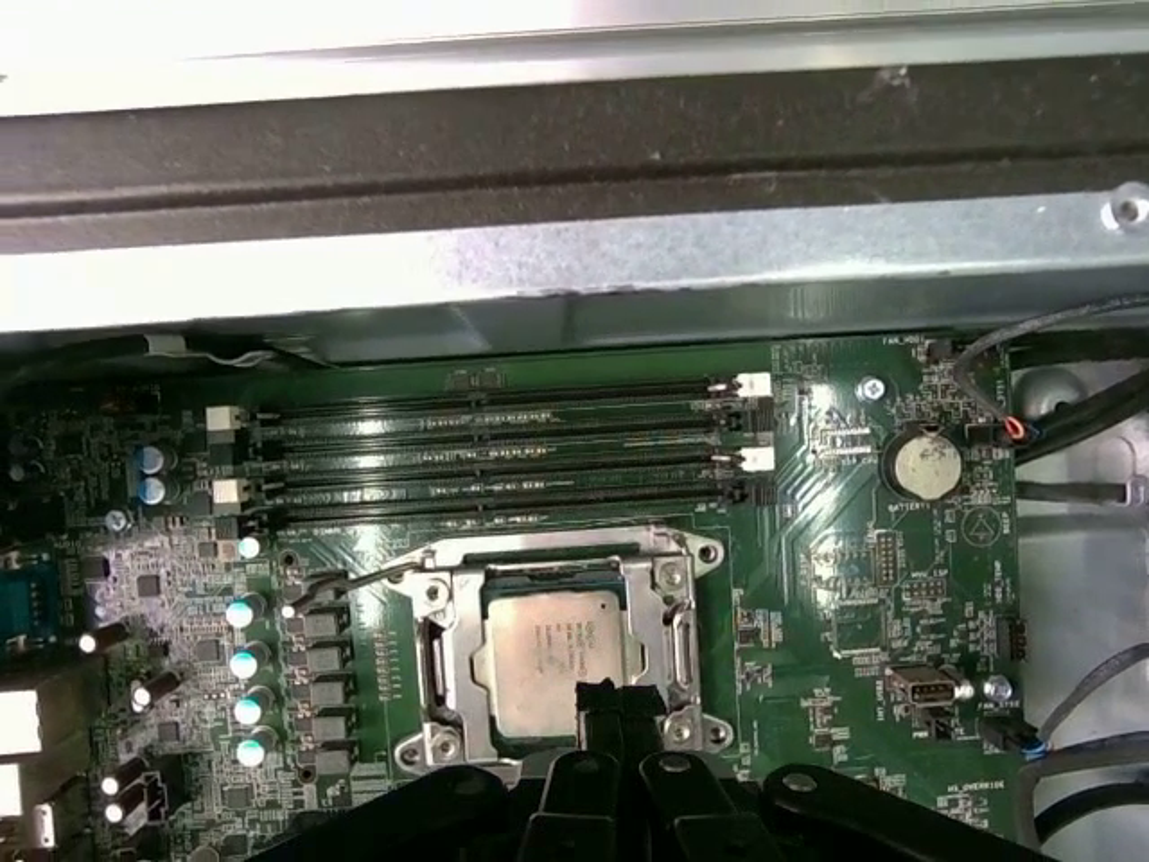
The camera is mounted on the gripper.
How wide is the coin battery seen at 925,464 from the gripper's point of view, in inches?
The coin battery seen at 925,464: about 0.9 inches.
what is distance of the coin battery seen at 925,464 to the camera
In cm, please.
Approximately 20.9 centimeters.
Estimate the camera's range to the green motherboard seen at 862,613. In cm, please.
Roughly 21.6 centimeters.
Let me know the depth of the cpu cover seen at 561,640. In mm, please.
Close to 207 millimeters.
